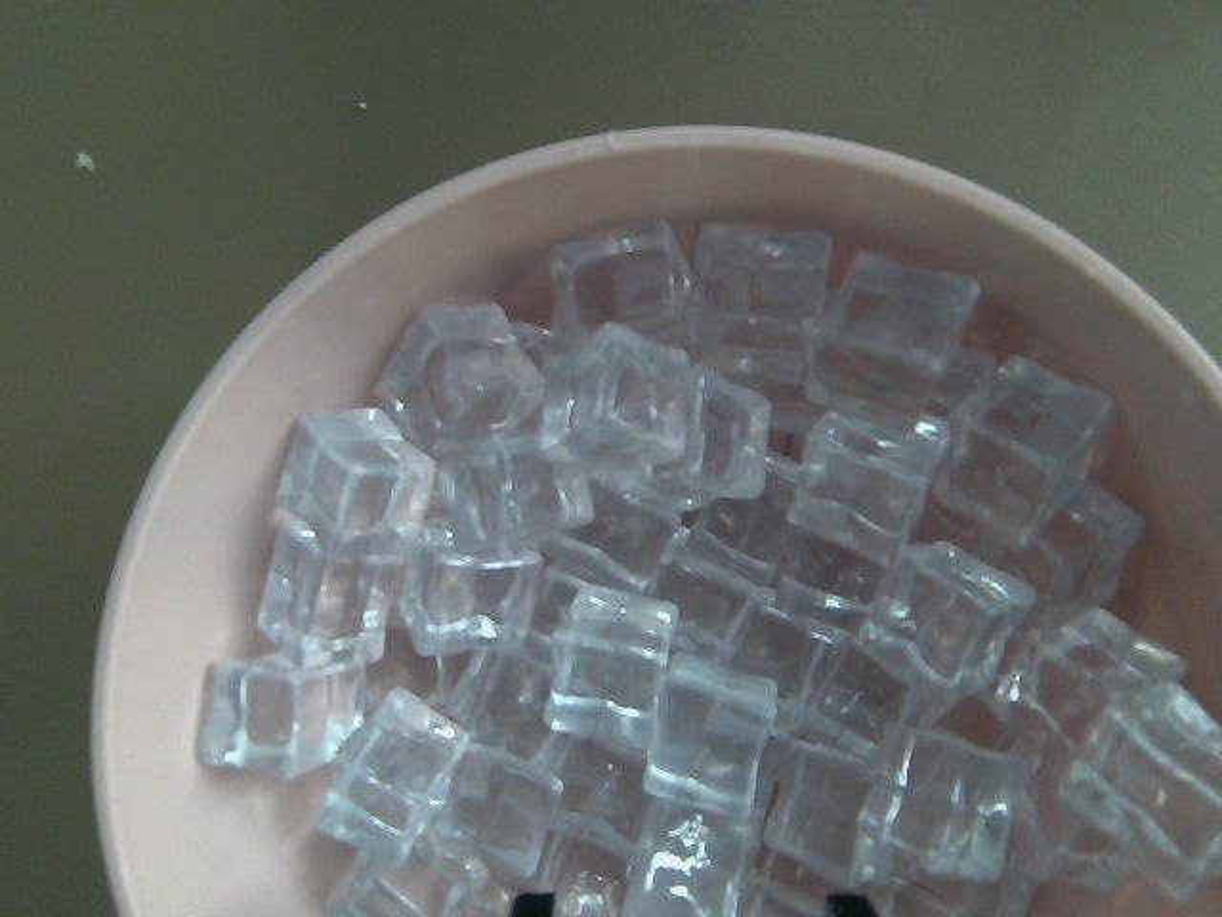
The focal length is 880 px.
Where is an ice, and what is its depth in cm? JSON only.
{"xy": [277, 717], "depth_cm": 16.9}
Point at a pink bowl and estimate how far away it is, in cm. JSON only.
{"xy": [201, 841], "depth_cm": 16.7}
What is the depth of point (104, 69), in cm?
25.3
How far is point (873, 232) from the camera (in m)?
0.15
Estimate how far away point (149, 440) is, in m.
0.26
